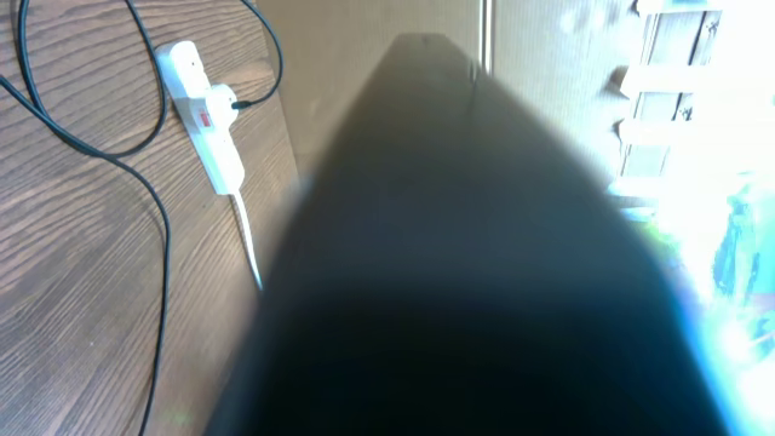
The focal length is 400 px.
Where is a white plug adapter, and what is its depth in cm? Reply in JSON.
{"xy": [202, 102], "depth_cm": 47.3}
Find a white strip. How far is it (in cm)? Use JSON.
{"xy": [235, 195], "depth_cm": 61.3}
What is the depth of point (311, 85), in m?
0.826
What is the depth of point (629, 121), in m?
0.826
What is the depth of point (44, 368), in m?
0.307
